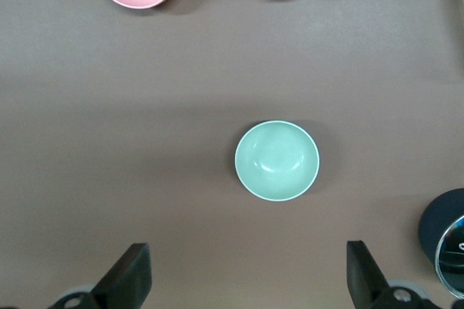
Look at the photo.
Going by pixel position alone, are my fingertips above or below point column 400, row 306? above
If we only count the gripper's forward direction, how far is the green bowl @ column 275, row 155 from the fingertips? about 41.7 centimeters
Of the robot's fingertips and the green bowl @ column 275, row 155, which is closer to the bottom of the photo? the robot's fingertips
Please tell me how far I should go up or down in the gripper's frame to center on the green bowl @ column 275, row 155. down: 4.3 centimeters
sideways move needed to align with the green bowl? right: 2.2 centimeters
